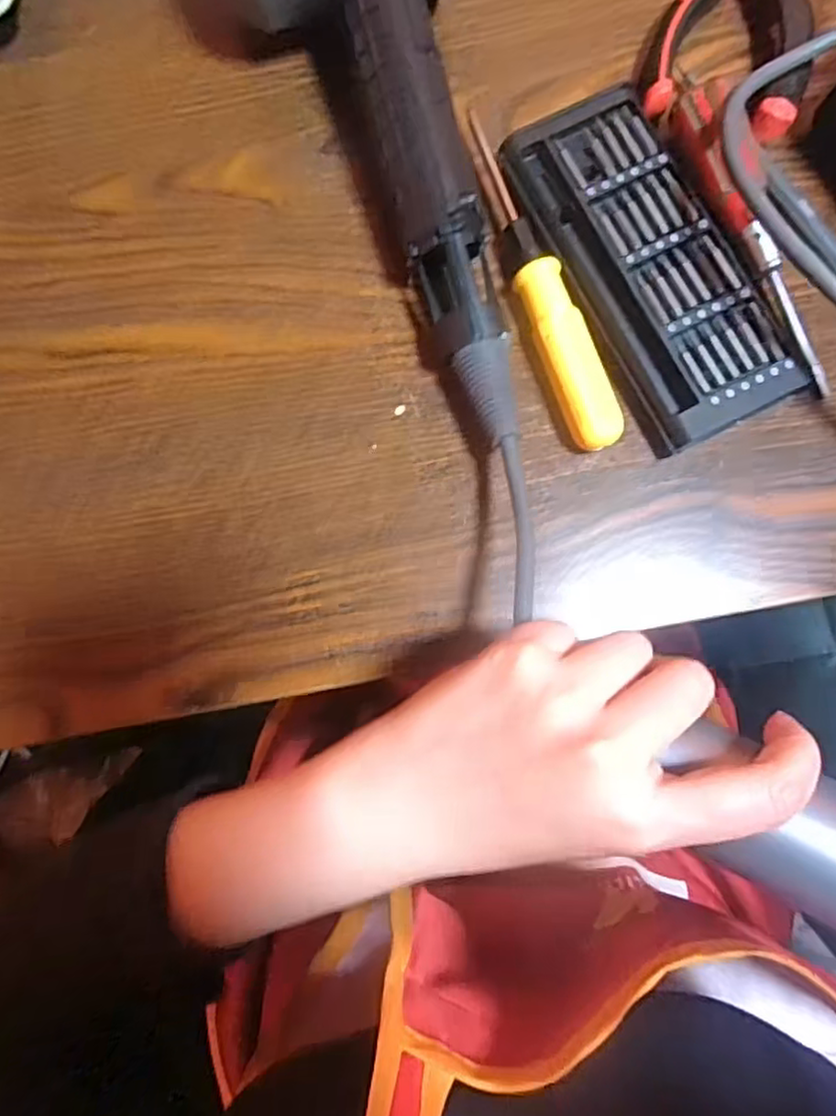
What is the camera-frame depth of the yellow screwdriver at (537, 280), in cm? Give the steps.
Opposite edges: (467, 111), (607, 448)
True span parallel to the image plane ≈ 15.7 cm
Span in pixels = √((607 − 467)² + (448 − 111)²) = 365 px
Focal length ≈ 650 px
Distance = focal length × true span / span in pixels = 650 × 15.7 / 365 = 28.0 cm
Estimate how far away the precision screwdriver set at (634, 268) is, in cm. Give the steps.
Opposite edges: (561, 110), (738, 421)
True span parallel to the image plane ≈ 15.4 cm
Span in pixels = √((738 − 561)² + (421 − 110)²) = 358 px
Distance = focal length × true span / span in pixels = 650 × 15.4 / 358 = 28.0 cm
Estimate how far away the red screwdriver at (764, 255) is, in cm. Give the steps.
Opposite edges: (712, 81), (821, 397)
True span parallel to the image plane ≈ 14.1 cm
Span in pixels = √((821 − 712)² + (397 − 81)²) = 334 px
Distance = focal length × true span / span in pixels = 650 × 14.1 / 334 = 27.4 cm
